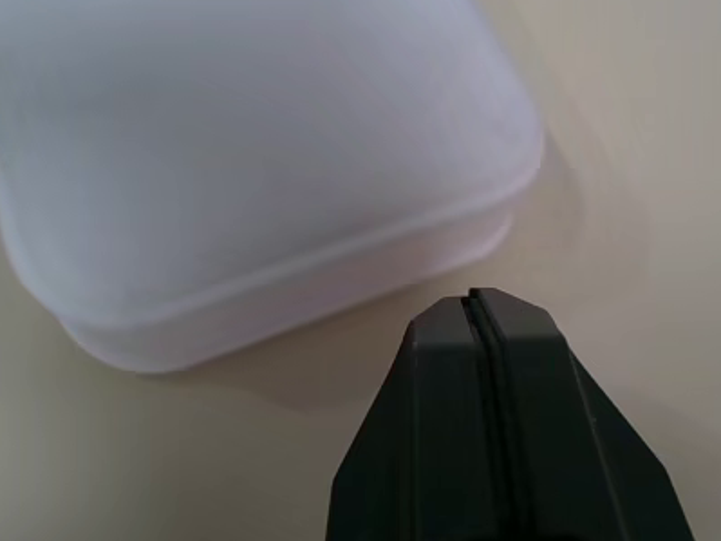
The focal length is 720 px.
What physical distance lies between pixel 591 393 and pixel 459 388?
0.044ft

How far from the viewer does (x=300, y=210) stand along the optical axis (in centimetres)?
9.8

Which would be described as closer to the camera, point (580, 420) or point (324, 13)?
point (580, 420)

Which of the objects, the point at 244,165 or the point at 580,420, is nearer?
the point at 580,420

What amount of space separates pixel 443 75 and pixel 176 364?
0.195ft

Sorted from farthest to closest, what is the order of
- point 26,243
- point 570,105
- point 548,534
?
point 570,105, point 26,243, point 548,534

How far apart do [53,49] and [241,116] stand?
2.9 cm

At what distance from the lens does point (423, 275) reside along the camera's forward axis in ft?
0.388

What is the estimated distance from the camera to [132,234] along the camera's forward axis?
9.4 cm

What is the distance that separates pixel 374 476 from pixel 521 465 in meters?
0.013

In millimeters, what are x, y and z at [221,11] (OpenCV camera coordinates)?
(-21, -40, 110)

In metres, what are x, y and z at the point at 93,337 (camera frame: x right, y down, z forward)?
(-0.035, 0.009, 0.098)

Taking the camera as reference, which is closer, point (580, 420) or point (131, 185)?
point (580, 420)

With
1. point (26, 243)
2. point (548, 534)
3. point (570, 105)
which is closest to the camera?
point (548, 534)

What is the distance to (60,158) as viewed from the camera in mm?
97

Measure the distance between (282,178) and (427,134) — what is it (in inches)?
0.88

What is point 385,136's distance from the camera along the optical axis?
0.104 m

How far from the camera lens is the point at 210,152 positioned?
0.327 ft

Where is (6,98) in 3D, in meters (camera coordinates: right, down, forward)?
(-0.049, -0.024, 0.101)

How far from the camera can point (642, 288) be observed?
12.3 centimetres

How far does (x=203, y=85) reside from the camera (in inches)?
4.10

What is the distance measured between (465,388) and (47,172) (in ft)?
0.208

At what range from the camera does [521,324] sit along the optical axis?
0.251 ft
